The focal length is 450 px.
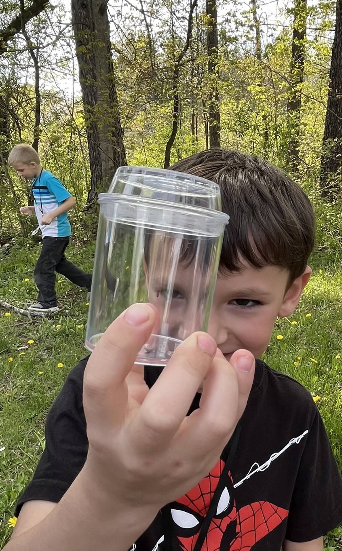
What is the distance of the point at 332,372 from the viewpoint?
3018 mm

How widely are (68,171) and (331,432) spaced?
20.8 feet

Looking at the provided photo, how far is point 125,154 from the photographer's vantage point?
7.32 meters

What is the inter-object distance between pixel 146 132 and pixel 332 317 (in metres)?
5.38

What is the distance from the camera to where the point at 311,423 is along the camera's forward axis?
1.19 meters

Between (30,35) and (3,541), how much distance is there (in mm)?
7645

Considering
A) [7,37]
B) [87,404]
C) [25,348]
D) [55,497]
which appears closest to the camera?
[87,404]

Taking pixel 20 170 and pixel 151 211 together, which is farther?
pixel 20 170

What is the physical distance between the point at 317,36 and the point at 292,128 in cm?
261

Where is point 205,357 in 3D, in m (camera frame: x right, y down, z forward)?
(0.04, 0.10, 0.54)

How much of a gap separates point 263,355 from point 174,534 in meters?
2.50

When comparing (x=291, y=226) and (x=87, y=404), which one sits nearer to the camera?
(x=87, y=404)

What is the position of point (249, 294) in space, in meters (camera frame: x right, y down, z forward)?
(0.20, 0.05, 1.14)

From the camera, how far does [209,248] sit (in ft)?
2.71

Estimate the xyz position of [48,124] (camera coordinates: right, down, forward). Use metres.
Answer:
(-2.03, -2.48, 7.71)

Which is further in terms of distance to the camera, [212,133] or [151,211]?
[212,133]

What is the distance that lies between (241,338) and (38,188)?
15.5 feet

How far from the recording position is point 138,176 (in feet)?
2.77

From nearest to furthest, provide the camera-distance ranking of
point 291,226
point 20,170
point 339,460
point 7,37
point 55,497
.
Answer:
point 55,497, point 291,226, point 339,460, point 20,170, point 7,37

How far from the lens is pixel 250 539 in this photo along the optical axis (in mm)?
1059

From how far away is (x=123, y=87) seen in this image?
726 centimetres

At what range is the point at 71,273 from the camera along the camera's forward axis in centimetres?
532

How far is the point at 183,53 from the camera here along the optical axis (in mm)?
7361
